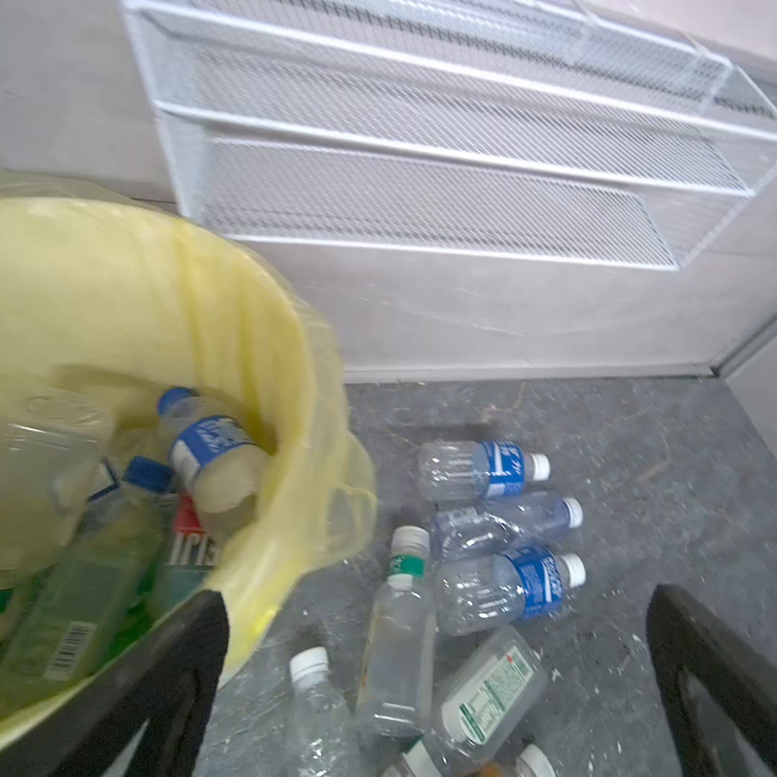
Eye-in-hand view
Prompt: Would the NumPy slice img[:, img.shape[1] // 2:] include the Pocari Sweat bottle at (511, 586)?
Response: Yes

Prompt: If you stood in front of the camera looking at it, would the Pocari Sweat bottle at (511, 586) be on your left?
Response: Yes

